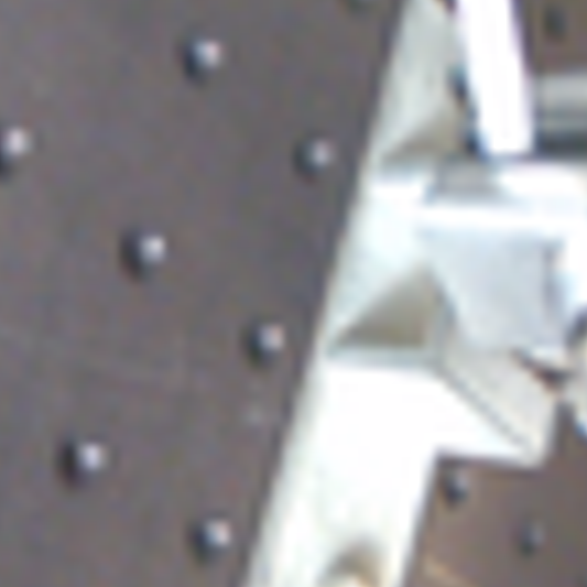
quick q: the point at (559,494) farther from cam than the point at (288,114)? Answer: Yes.
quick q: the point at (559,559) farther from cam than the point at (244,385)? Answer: Yes.
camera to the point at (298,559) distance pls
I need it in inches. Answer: Roughly 7.1 inches.
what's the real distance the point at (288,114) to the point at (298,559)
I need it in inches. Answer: Roughly 2.1 inches.
